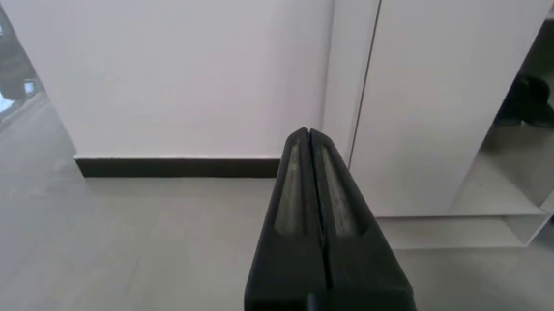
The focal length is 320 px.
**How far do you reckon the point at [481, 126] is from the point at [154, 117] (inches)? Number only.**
21.0

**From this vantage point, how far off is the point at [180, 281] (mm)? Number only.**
502

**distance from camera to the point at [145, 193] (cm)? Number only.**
63.5

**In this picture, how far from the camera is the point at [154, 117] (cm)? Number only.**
59.6

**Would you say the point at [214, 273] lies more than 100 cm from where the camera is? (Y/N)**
N

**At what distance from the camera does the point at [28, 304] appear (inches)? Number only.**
18.2

